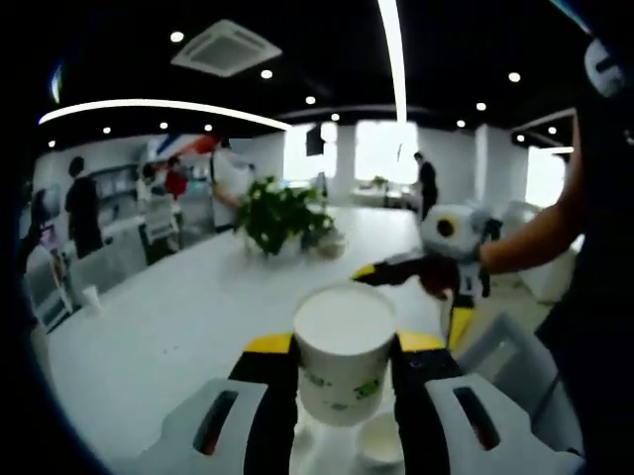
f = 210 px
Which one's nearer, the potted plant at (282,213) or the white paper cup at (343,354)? white paper cup
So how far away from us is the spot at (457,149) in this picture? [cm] 408.7
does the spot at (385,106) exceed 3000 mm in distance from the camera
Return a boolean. True
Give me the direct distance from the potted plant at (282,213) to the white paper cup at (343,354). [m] 0.666
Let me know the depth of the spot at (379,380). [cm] 9.3
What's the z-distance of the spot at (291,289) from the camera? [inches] 24.8
